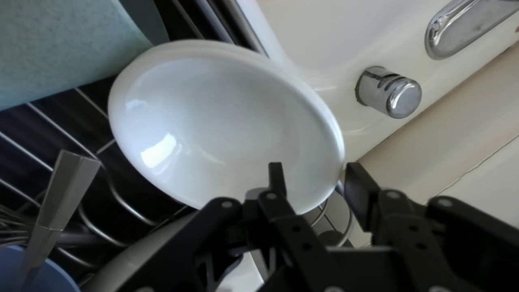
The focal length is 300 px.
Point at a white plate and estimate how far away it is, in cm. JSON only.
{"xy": [213, 116], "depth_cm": 17.6}
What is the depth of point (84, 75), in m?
0.145
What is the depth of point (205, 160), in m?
0.197
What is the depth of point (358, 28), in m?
0.310
